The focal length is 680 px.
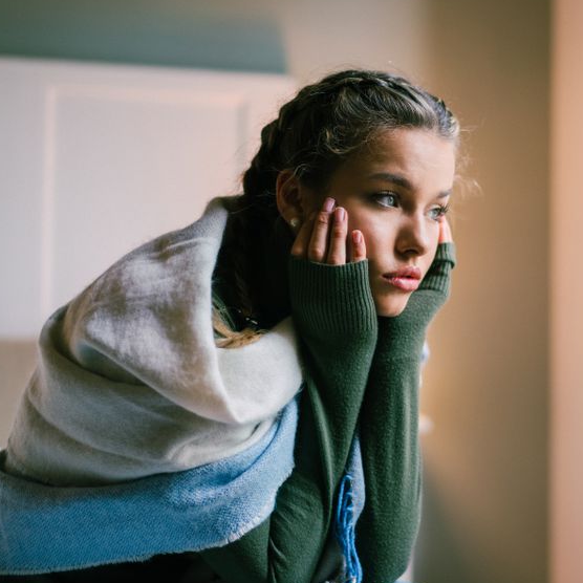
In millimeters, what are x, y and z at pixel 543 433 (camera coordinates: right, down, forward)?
(688, 388, 1862)

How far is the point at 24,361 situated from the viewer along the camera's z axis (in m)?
1.87

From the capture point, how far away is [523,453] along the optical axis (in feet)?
6.15

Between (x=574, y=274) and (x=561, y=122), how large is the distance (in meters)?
0.42

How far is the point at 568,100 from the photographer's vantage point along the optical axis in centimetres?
177

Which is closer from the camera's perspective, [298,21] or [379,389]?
[379,389]

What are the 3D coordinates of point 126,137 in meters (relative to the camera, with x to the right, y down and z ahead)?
(-0.44, -0.41, 1.78)

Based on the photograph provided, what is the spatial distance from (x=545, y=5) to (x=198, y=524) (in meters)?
1.79

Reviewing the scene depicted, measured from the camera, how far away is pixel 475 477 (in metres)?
1.90

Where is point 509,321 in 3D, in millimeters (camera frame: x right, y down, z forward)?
(603, 83, 1887)

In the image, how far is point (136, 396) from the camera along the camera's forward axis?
68 centimetres

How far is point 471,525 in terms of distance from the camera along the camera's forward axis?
1901 mm

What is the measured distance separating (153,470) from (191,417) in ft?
0.24

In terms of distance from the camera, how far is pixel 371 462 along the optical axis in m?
0.84

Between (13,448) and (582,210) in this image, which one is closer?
(13,448)

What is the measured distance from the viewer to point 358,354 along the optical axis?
80 cm

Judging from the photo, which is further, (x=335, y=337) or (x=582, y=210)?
(x=582, y=210)

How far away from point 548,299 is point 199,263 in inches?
55.6

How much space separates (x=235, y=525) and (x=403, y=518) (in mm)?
252

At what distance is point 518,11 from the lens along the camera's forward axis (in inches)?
75.5

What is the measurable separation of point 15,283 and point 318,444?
1218 mm
